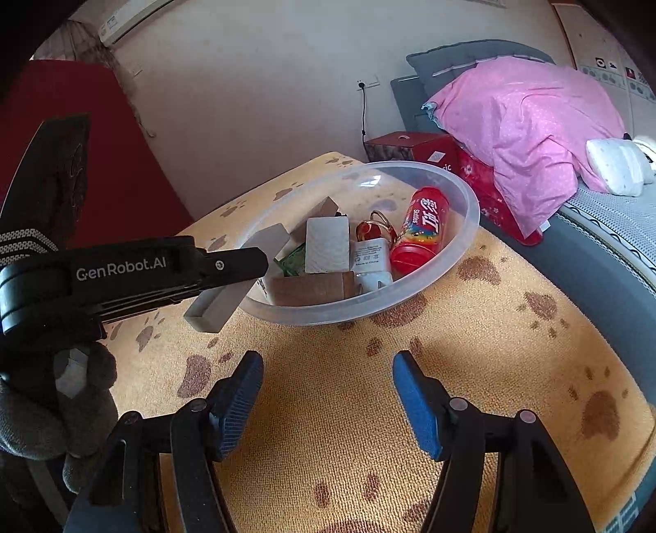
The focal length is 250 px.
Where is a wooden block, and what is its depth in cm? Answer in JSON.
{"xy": [326, 239], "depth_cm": 17.3}
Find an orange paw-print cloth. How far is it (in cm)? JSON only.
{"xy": [326, 456], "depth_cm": 10.9}
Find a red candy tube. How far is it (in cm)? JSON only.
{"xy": [420, 241], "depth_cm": 15.4}
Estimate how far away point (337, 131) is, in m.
1.36
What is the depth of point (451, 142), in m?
1.02
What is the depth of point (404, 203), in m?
0.25
